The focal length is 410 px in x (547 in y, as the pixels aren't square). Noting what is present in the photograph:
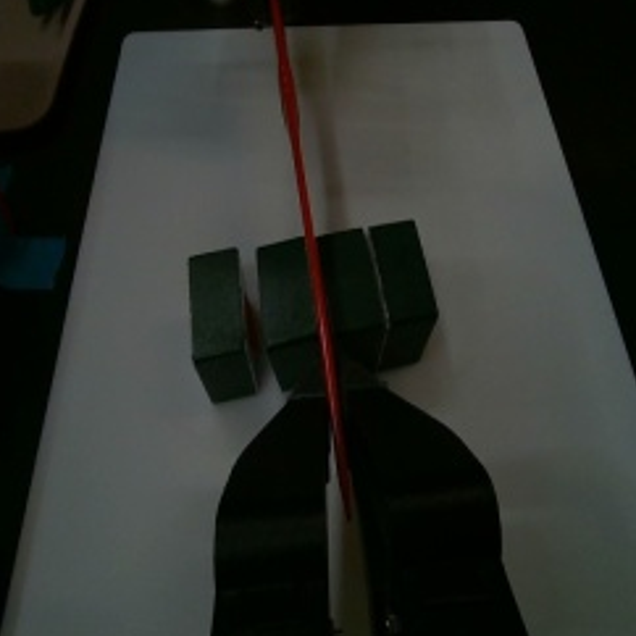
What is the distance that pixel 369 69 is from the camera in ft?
0.91

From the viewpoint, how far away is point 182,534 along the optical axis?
0.603 feet

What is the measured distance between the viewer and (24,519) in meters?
0.19

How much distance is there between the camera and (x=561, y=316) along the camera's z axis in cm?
21.5

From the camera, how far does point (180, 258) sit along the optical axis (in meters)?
0.23

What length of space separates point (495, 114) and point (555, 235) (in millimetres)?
74

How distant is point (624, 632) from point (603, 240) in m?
0.15

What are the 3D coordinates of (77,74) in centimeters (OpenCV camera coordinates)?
(-17.2, -13.0, 29.6)

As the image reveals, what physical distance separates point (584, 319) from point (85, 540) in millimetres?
258

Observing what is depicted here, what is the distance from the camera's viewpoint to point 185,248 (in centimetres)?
23.3

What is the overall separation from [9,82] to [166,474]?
0.846ft

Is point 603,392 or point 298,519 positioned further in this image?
point 603,392

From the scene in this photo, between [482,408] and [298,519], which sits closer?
[298,519]

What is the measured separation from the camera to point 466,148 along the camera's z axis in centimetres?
25.3

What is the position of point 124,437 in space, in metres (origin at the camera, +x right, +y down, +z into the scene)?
(-0.093, 0.043, 0.199)

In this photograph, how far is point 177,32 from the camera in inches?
11.78

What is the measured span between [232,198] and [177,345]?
0.07m

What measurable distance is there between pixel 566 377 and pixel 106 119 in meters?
0.30

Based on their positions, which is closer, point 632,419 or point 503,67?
point 632,419

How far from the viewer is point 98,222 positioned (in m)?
0.24

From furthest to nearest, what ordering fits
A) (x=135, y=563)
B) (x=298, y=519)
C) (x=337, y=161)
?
(x=337, y=161), (x=135, y=563), (x=298, y=519)

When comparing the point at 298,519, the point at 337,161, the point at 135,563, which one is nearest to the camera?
the point at 298,519

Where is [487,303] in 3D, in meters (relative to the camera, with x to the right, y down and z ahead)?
(0.091, -0.006, 0.218)
